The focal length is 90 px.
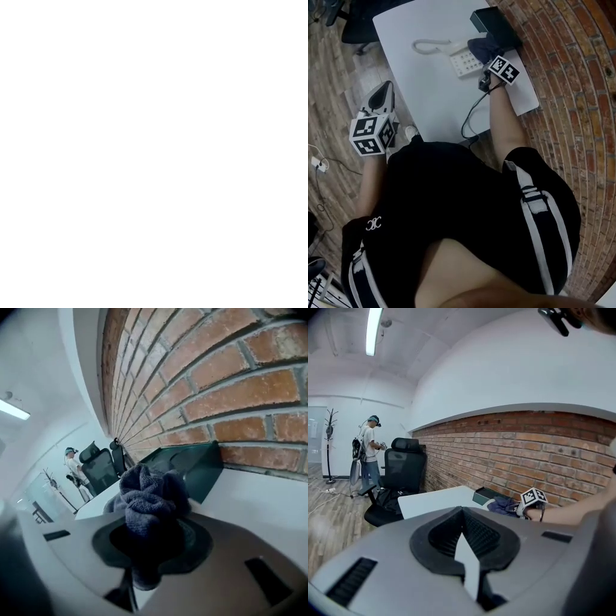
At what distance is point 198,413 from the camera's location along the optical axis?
0.599ft

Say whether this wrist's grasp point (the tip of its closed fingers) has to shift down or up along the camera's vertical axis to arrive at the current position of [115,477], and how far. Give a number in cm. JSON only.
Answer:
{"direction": "down", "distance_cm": 12.5}

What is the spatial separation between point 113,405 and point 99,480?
0.838 metres

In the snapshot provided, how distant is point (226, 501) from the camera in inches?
5.37

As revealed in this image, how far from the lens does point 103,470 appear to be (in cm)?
97.2

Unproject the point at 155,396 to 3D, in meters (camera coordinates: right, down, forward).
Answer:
(0.005, -0.211, 0.253)

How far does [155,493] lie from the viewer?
0.285 ft

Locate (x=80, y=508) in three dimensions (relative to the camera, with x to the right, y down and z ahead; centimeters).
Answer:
(-47.4, 30.3, 45.8)

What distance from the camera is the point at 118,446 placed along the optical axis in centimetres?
147.4

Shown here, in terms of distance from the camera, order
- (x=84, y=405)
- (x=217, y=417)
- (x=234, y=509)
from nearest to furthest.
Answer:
(x=234, y=509), (x=217, y=417), (x=84, y=405)

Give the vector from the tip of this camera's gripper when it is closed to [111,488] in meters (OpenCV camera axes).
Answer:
(-0.243, 0.105, 0.389)

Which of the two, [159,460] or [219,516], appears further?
[159,460]

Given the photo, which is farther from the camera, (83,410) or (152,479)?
(83,410)

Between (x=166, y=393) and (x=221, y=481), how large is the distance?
0.876 feet

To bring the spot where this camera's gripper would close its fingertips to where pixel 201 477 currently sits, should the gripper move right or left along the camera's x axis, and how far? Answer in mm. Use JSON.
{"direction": "right", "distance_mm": 100}

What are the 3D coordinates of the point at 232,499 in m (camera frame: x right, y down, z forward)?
(0.147, 0.071, 0.130)

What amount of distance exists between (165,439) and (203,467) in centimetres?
23.4

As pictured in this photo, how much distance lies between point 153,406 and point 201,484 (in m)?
0.292

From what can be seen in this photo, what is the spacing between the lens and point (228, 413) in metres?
0.130

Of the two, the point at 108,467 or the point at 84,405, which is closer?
the point at 108,467

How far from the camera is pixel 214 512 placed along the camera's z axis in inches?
5.34

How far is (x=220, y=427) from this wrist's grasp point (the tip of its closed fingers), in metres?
0.200

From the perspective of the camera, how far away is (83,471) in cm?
101.8

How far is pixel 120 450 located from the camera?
57.17 inches

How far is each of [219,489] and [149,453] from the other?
0.508 meters

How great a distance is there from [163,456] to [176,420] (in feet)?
0.396

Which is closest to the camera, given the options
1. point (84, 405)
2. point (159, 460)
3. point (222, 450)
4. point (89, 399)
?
point (222, 450)
